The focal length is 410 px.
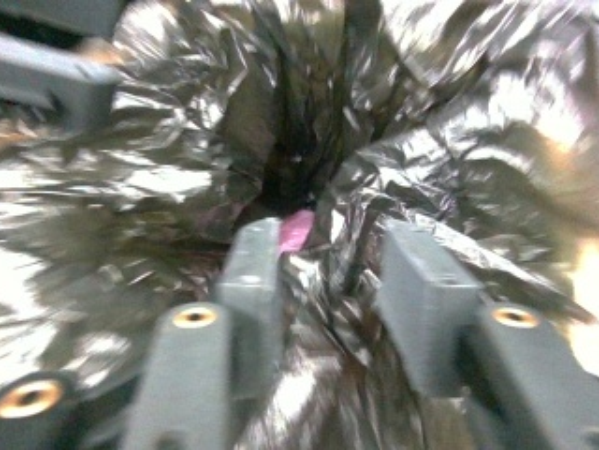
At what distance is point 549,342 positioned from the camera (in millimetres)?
65

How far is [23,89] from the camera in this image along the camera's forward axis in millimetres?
111

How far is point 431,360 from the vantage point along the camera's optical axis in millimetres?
78

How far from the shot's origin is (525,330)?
0.068 metres

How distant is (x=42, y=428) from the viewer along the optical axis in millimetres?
46

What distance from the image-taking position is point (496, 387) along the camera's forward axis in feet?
0.203

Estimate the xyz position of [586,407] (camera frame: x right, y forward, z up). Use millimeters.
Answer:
(36, 51, -23)

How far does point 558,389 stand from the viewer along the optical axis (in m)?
0.055

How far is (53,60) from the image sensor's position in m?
0.105

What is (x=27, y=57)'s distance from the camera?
115 millimetres
